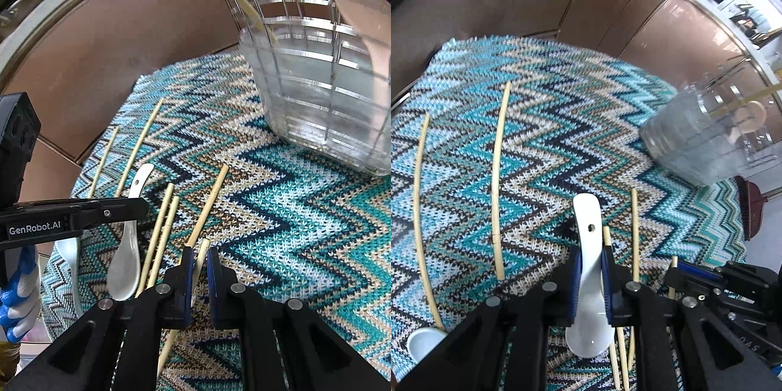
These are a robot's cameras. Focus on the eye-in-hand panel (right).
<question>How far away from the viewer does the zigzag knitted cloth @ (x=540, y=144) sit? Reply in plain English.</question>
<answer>Close to 16.0 centimeters.</answer>
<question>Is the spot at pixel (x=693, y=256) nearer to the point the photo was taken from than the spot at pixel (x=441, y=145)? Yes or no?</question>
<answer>no</answer>
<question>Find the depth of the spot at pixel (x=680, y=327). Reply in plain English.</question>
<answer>I'd estimate 5.3 centimeters.</answer>
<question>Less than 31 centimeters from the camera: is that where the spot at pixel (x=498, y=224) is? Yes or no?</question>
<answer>yes</answer>
